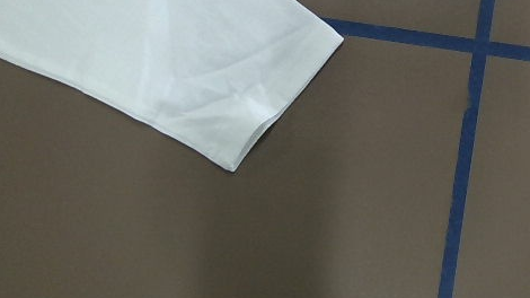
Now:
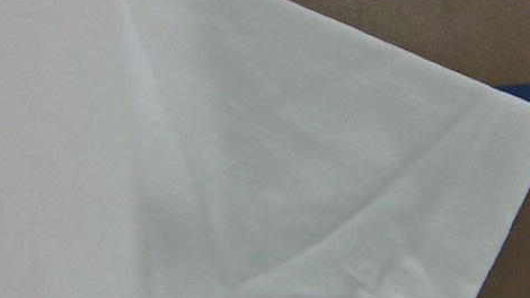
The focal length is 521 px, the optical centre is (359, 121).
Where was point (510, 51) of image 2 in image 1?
[332, 2]
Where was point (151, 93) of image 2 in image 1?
out of view
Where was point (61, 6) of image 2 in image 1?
out of view
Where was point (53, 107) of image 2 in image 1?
out of view
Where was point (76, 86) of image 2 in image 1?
out of view
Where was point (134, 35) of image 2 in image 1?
out of view
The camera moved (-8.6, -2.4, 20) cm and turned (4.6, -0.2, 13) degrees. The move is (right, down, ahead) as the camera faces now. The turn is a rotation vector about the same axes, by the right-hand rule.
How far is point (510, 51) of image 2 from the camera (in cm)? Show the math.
Same point in image 1: (332, 2)
Lens distortion: small
With the camera's turn undone = (332, 2) rotated by (-4.6, 0.2, -13) degrees = (313, 54)
Disparity in x = 313 − 510 = -197 px
Pixels from centre = 313 − 359 = -46 px
Depth = (focal length × move right − pixels from centre × move ahead) ÷ disparity = (521 × (-8.6) − (-46) × 20) ÷ (-197) = (-4480.6 − (-920)) ÷ (-197) = -3560.6 ÷ (-197) = 18.1 cm
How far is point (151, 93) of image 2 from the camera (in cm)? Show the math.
Same point in image 1: out of view, so can't triangulate
Depth by eye ≈ 18.1 cm
